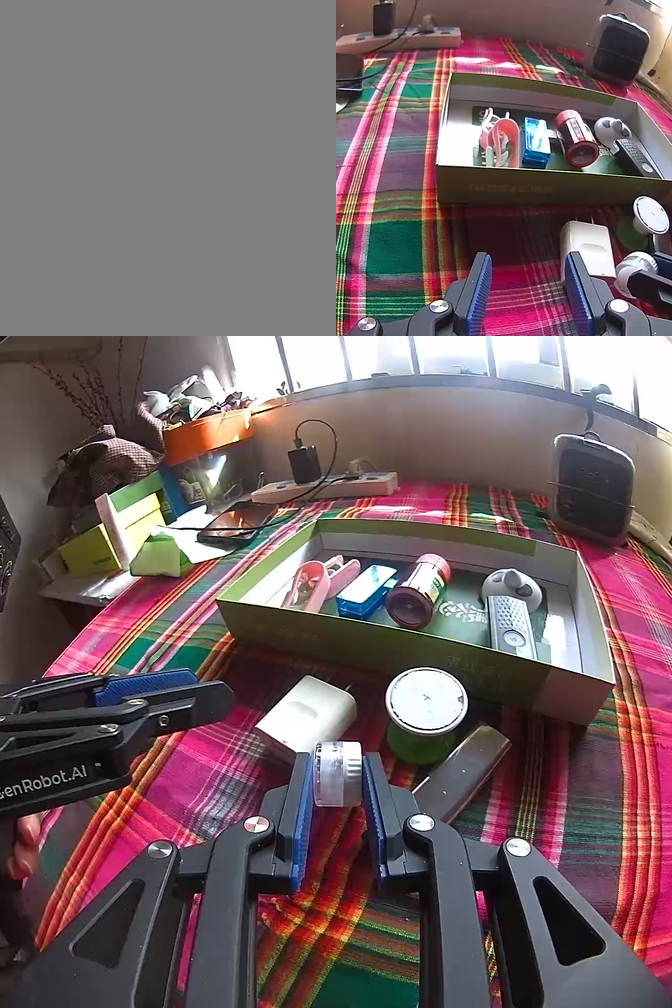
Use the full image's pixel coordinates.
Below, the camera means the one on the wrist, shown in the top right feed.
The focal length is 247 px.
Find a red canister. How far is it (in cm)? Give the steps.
Pixel: (576, 138)
Endpoints: (562, 142), (592, 133)
Span in pixels = √((592 − 562)² + (142 − 133)²) = 31 px
Physical span ≈ 2.8 cm
Distance = focal length × physical span / span in pixels = 247 × 2.8 / 31 = 22.3 cm
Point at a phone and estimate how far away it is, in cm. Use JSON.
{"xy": [337, 76], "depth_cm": 21.6}
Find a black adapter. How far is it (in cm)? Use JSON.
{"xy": [384, 18], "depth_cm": 30.4}
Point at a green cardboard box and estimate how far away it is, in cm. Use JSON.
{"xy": [559, 190], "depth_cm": 17.5}
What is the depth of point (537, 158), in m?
0.205
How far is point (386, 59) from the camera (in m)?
0.308
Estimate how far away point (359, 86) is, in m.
0.225
